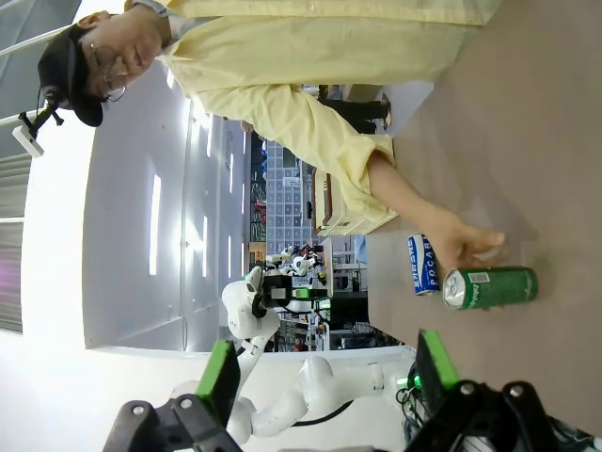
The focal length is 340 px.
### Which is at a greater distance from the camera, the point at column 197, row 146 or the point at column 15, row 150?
The point at column 197, row 146

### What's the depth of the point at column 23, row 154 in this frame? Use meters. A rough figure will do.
2.2m

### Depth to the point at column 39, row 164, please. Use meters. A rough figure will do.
1.8m

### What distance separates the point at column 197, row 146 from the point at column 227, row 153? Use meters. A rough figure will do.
1.0m

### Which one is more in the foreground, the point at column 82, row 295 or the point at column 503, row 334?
The point at column 503, row 334

